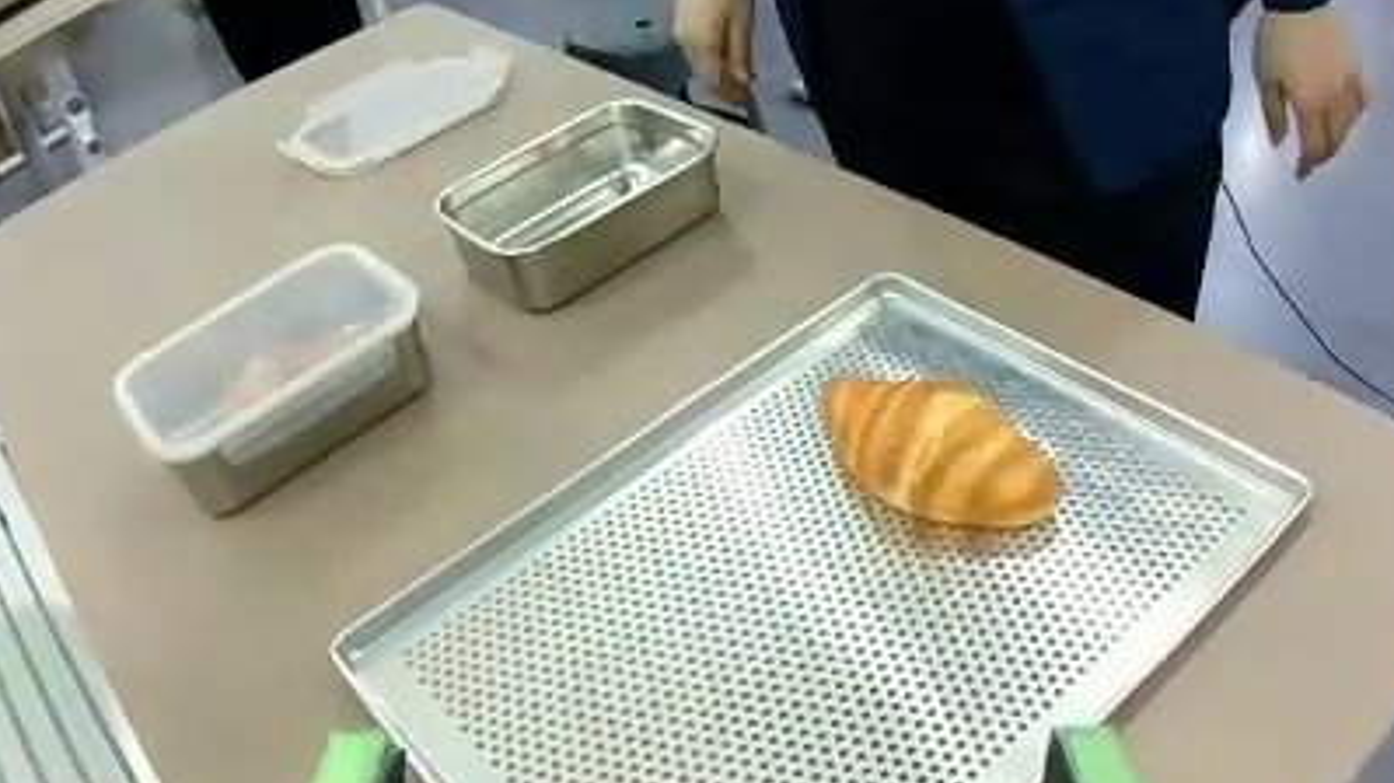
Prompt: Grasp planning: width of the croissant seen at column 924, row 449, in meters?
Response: I'd put it at 0.068 meters.

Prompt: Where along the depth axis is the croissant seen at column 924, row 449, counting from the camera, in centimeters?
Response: About 61.3 centimeters.

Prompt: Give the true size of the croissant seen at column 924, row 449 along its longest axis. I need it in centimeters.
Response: 11.7 centimeters end to end.

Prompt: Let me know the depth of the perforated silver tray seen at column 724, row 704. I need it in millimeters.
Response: 570 millimeters.

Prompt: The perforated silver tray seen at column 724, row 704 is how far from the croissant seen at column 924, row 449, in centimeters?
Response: That's roughly 15.7 centimeters.

